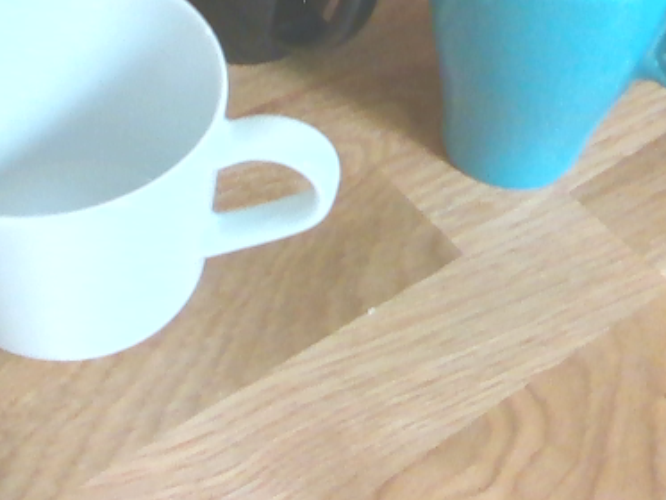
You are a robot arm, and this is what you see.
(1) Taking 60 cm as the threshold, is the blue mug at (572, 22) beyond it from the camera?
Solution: no
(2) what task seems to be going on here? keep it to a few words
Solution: probably picking up or moving mugs
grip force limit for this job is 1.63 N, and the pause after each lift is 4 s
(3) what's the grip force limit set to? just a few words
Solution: 1.63 N
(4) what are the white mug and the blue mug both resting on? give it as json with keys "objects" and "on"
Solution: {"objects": ["white mug", "blue mug"], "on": "wood-look surface"}
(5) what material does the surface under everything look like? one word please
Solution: wood
